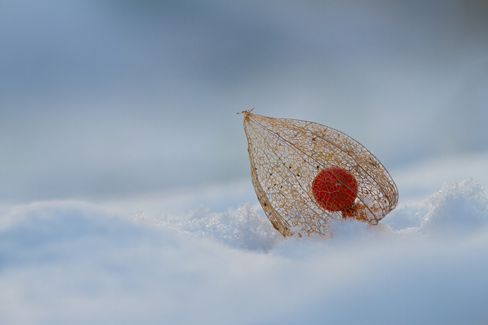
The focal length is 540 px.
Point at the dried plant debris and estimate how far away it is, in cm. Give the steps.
Position in the image: (315, 175)
Opposite edges: (247, 143), (392, 209)
Apparent size = sqrt((392 - 247)**2 + (209 - 143)**2) = 159 px
True size ~ 4.5 cm
Distance from the camera = focal length * true size / apparent size = 540 * 4.5 / 159 = 15.3 cm
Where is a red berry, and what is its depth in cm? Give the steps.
Position in the image: (335, 188)
Opposite edges: (313, 180), (355, 197)
Apparent size = sqrt((355 - 313)**2 + (197 - 180)**2) = 45 px
True size ~ 1.3 cm
Distance from the camera = focal length * true size / apparent size = 540 * 1.3 / 45 = 15.6 cm
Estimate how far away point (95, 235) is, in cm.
13.9
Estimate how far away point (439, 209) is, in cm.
15.3
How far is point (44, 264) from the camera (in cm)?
13.1
